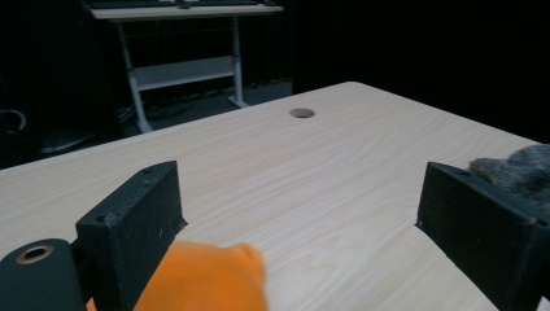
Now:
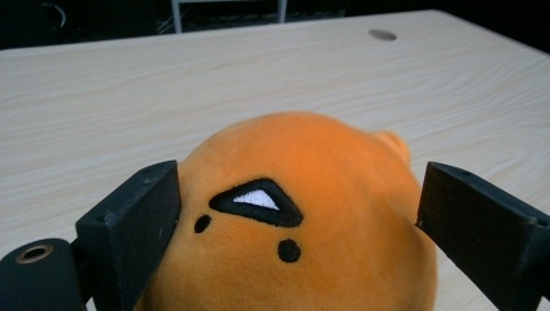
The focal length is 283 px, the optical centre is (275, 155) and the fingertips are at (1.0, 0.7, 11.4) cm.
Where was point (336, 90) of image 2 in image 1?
[252, 177]
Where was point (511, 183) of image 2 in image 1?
[402, 248]
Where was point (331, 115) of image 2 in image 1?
[242, 206]
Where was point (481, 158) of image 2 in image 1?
[379, 226]
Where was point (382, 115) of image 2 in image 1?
[291, 197]
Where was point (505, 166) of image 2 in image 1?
[398, 230]
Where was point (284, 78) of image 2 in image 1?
[207, 173]
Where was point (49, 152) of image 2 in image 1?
out of view
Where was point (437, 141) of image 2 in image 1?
[340, 215]
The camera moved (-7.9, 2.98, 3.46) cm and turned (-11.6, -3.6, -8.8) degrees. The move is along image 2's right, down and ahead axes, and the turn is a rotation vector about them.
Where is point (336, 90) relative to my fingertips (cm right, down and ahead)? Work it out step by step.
Match in image 1: (252, 177)
Lens distortion: small
With the camera's turn undone = (252, 177) rotated by (11.6, 3.6, 8.8) degrees = (271, 117)
Shift in x = 271 - 336 = -65 px
Pixels from centre = 271 - 275 = -4 px
Depth = (focal length · move right - pixels from centre · move ahead) / shift = (283 · (-7.9) - (-4) · 3.46) / (-65) = (-2235.7 - (-13.84)) / (-65) = -2221.86 / (-65) = 34.2 cm
Right of the camera ≈ 7.5 cm
Down from the camera ≈ -8.0 cm
From the fingertips = (right, down, depth) - fingertips = (7.5, -8.0, 34.2) - (1.0, 0.7, 11.4) = (6.5, -8.7, 22.8) cm
Is that point where the fingertips would close? no
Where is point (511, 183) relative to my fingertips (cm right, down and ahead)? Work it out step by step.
Match in image 1: (402, 248)
Lens distortion: small
With the camera's turn undone = (402, 248) rotated by (11.6, 3.6, 8.8) degrees = (406, 209)
Shift in x = 406 - 511 = -105 px
Pixels from centre = 406 - 275 = 131 px
Depth = (focal length · move right - pixels from centre · move ahead) / shift = (283 · (-7.9) - 131 · 3.46) / (-105) = (-2235.7 - 453.26) / (-105) = -2688.96 / (-105) = 25.6 cm
Right of the camera ≈ 21.7 cm
Down from the camera ≈ 2.5 cm
From the fingertips = (right, down, depth) - fingertips = (21.7, 2.5, 25.6) - (1.0, 0.7, 11.4) = (20.7, 1.8, 14.2) cm
Is that point where the fingertips would close? no
